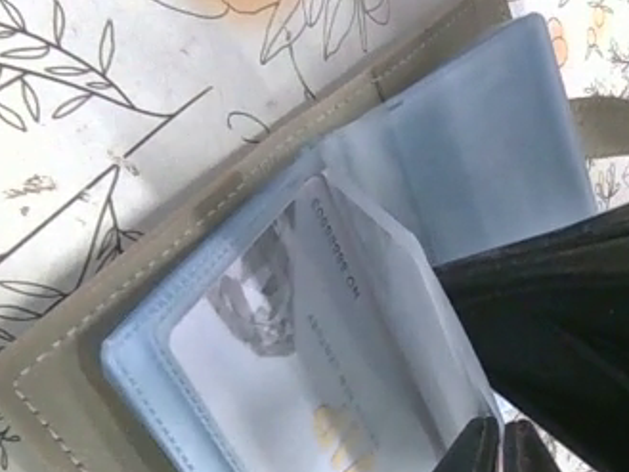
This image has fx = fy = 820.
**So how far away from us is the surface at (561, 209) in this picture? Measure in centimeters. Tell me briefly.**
The surface at (561, 209) appears at a camera distance of 21.1 centimeters.

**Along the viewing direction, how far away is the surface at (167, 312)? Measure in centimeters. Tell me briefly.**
Along the camera's viewing axis, the surface at (167, 312) is 15.2 centimeters out.

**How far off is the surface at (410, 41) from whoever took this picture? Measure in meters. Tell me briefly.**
The surface at (410, 41) sits 0.204 meters from the camera.

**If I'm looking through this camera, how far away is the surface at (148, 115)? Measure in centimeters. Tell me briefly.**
The depth of the surface at (148, 115) is 15.8 centimeters.

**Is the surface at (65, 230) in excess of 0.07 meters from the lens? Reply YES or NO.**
YES

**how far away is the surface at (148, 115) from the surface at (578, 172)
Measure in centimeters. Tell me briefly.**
The real-world distance between the surface at (578, 172) and the surface at (148, 115) is approximately 10.9 centimeters.

